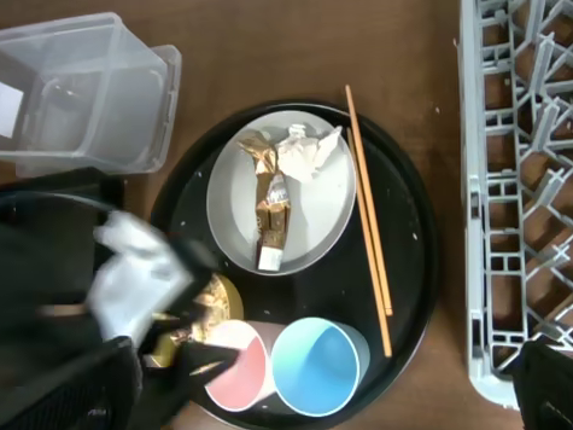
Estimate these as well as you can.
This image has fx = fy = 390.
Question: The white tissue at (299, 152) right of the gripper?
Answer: no

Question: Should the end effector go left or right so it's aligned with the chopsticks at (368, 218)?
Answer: right

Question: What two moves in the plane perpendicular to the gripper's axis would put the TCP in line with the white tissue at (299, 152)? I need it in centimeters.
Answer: left: 2.5 centimeters; down: 3.9 centimeters

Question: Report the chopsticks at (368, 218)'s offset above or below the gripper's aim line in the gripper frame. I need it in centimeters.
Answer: down: 9.8 centimeters

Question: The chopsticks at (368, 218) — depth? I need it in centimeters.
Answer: 40.4 centimeters

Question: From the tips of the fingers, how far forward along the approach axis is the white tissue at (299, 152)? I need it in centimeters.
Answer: 33.3 centimeters

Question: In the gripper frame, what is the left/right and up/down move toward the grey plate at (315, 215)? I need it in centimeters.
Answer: left: 0.9 centimeters; down: 10.9 centimeters

